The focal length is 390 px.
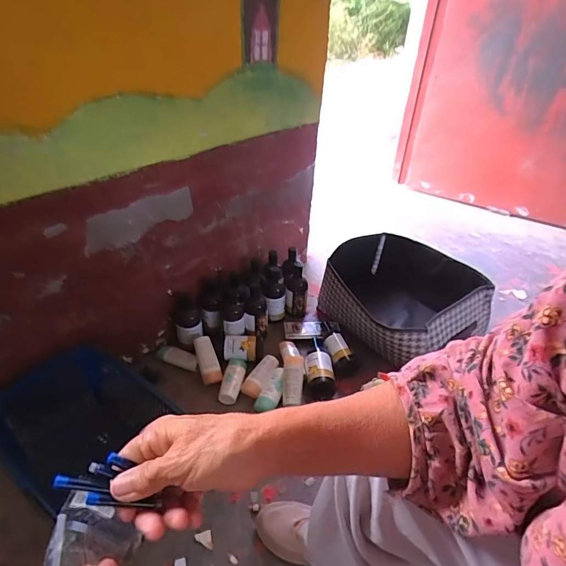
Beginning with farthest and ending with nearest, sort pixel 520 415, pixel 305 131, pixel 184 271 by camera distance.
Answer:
pixel 305 131, pixel 184 271, pixel 520 415

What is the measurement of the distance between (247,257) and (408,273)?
522 mm

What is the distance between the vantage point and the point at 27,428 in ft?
2.728

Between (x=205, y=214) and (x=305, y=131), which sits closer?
(x=205, y=214)

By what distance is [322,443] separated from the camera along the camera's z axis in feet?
0.969

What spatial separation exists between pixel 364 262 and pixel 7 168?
993 millimetres

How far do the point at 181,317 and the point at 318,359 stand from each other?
1.195 ft

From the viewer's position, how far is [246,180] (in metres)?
1.071

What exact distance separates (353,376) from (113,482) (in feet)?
2.639

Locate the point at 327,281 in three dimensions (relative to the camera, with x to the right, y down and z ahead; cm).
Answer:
(13.0, -0.6, 114.8)

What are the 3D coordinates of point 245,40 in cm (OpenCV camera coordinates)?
(-9.5, -61.8, 99.3)

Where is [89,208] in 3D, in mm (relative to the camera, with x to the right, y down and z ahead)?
(-360, -138, 724)

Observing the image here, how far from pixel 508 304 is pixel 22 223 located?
1405 millimetres

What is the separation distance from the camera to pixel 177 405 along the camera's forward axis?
917 mm

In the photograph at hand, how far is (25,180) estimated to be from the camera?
2.021 ft

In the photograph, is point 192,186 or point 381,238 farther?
point 381,238

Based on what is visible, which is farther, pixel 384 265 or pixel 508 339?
pixel 384 265

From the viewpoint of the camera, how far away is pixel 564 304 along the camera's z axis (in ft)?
0.761

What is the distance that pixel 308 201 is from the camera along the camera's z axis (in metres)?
1.356

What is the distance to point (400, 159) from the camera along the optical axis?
2323 mm

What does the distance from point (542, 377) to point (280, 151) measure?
1012 millimetres

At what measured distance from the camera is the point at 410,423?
306 millimetres

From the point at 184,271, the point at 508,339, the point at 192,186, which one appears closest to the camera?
the point at 508,339
